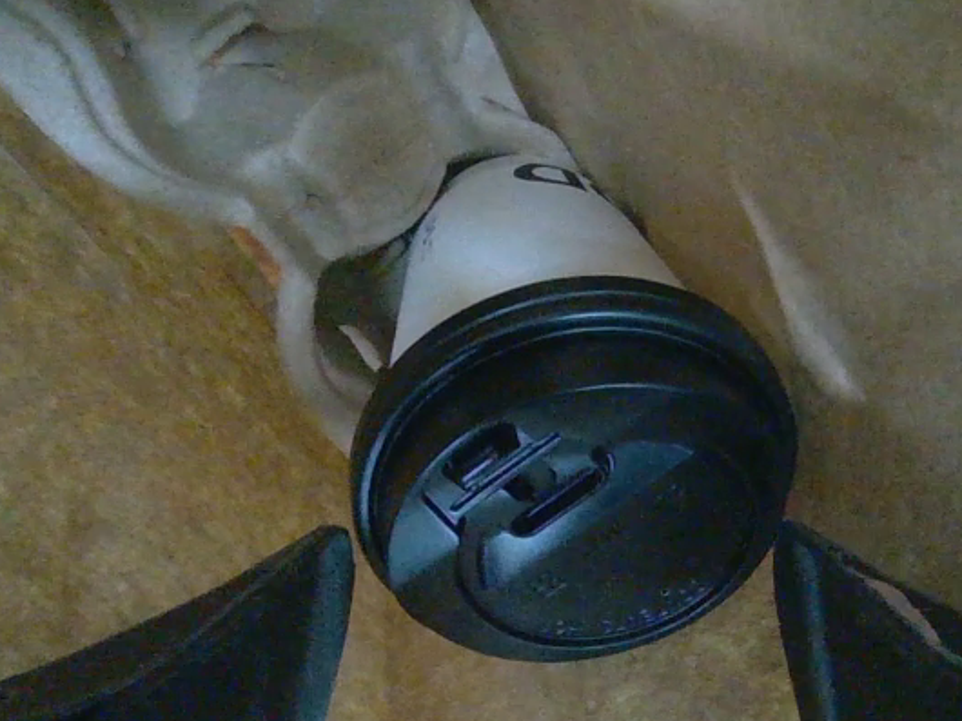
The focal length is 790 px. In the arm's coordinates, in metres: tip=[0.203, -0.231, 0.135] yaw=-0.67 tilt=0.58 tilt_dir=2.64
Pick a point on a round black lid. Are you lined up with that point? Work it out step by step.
Round black lid: at (574, 444)
Where the gripper would land: (563, 525)
Error right in the image ~ -0.001 m
Error up in the image ~ 0.018 m
Image right, in the arm's axes = (cos(yaw), sin(yaw)) = (cos(-0.67), sin(-0.67)) = (0.784, -0.621)
Image up, in the arm's axes = (-sin(yaw), cos(yaw)) = (0.621, 0.784)
Move = error right * image right + error up * image up = -0.001 * (0.784, -0.621) + 0.018 * (0.621, 0.784) = (0.010, 0.015) m
New position = tip + move = (0.203, -0.231) + (0.010, 0.015) = (0.213, -0.216) m
Length of the move = sqrt(0.010**2 + 0.015**2) = 0.018 m
Lined up (within 0.02 m)? 0.018 < 0.02, so yes
